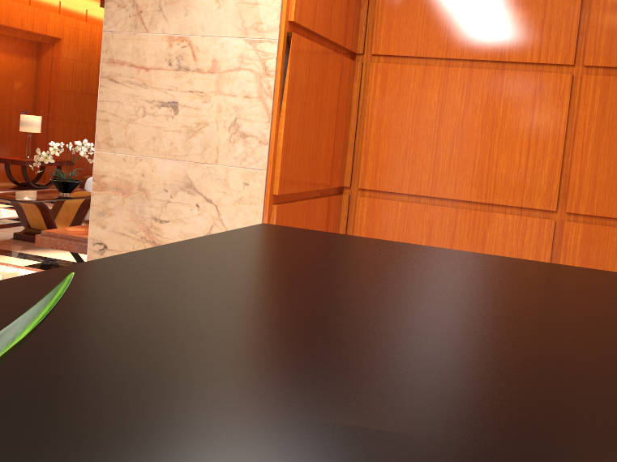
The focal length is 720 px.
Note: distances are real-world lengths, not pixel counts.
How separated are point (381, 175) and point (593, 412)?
142 inches

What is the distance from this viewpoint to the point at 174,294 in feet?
3.23

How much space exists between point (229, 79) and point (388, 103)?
1223mm

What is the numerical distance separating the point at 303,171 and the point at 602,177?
163 centimetres

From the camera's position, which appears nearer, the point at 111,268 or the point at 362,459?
the point at 362,459

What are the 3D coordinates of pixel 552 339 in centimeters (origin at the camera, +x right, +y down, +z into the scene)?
(32, 14, 94)

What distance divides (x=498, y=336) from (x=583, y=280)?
0.58m

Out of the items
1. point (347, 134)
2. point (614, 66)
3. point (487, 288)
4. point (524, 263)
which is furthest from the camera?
point (347, 134)

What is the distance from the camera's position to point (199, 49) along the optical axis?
335cm

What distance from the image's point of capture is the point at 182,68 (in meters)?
3.38

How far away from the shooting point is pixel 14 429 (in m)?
0.53

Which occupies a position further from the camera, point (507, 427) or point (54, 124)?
point (54, 124)

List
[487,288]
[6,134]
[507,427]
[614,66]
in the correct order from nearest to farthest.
1. [507,427]
2. [487,288]
3. [614,66]
4. [6,134]

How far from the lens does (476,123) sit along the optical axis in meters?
4.04

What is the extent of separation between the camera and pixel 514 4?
3910mm

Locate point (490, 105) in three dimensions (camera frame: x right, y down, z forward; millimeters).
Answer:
(1026, -705, 4006)

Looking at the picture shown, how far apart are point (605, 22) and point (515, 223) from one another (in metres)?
1.18

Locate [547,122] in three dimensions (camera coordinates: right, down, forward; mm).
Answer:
(1314, -595, 3915)

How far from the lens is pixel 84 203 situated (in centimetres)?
801

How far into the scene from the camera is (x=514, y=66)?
3963mm

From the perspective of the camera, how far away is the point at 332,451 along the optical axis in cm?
55

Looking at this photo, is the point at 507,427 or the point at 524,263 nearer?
the point at 507,427

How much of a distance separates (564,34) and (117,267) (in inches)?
133
